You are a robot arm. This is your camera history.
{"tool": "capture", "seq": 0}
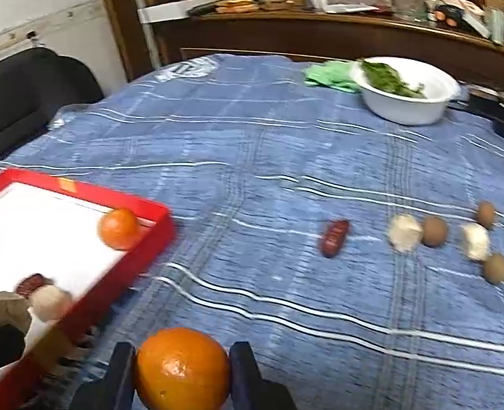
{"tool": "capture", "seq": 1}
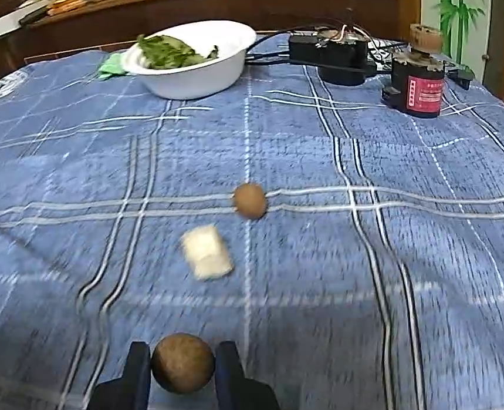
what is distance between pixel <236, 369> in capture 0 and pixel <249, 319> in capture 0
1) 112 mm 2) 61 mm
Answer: 1
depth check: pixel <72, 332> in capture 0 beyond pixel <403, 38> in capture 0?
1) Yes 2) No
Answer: 2
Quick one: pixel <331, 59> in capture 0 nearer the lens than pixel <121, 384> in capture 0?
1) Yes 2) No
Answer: 2
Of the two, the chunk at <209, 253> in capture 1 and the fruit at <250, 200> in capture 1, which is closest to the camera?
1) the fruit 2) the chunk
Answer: 2
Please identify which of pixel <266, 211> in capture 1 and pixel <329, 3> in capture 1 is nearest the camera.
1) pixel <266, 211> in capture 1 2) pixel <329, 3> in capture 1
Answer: 1
